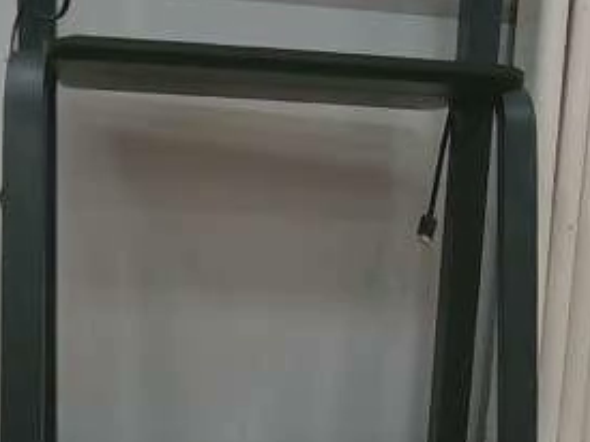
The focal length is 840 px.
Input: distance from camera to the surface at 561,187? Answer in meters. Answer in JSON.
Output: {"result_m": 1.089}
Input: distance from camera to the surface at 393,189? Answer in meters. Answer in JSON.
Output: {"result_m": 1.195}
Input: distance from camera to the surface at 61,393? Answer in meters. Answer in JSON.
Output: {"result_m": 1.097}
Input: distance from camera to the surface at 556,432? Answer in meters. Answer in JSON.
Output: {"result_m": 1.100}
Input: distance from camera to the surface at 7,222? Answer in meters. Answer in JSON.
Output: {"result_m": 0.820}
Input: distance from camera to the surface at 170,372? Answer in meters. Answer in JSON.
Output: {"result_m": 1.132}
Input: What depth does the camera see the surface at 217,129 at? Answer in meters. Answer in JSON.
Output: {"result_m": 1.131}
